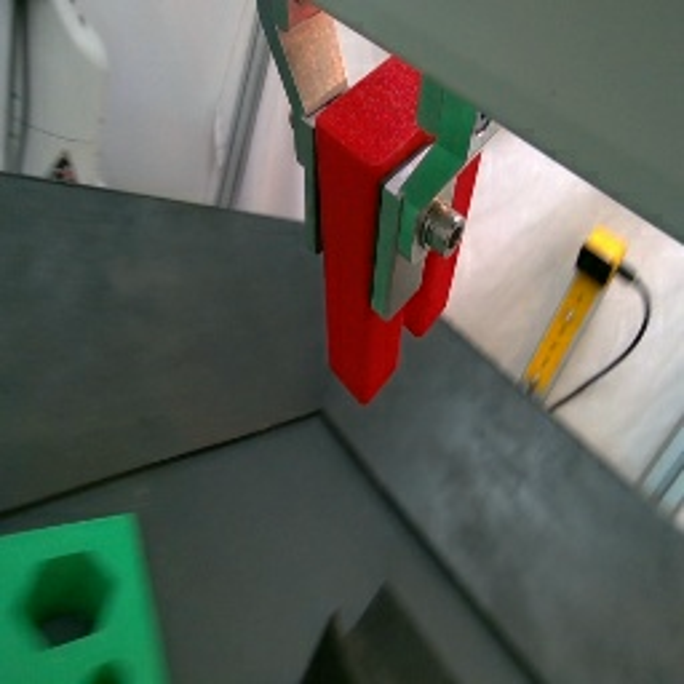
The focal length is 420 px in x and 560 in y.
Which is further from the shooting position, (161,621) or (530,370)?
(530,370)

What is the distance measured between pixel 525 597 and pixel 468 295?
1.146 feet

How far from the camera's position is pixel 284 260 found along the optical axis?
56.9 centimetres

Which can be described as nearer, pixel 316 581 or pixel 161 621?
pixel 161 621

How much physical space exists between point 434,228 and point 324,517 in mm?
403

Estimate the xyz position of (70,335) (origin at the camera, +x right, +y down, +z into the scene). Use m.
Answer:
(-0.233, -0.006, 0.368)

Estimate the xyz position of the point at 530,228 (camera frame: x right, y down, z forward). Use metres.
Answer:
(0.295, -0.131, 0.624)

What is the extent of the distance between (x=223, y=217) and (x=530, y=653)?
498 mm

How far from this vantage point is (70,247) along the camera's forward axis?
0.376 metres

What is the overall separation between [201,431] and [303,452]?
0.134 meters

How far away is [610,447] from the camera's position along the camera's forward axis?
570 millimetres

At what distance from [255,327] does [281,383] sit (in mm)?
67

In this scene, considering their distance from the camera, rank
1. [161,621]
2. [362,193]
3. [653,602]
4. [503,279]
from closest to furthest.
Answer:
[362,193], [161,621], [653,602], [503,279]

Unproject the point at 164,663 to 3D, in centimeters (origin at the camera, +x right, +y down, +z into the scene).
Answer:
(-12.4, 17.5, 30.3)

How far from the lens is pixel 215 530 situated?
1.309ft

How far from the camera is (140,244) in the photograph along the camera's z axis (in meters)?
0.424

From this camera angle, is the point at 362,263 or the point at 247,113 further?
the point at 247,113

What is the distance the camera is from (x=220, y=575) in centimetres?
37.0

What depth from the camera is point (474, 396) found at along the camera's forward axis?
56.1cm

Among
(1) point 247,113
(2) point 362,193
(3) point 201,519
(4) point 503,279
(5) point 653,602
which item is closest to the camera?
(2) point 362,193

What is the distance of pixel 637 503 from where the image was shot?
0.475 metres

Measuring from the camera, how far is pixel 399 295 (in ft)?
0.442

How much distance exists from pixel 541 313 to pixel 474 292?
0.103m
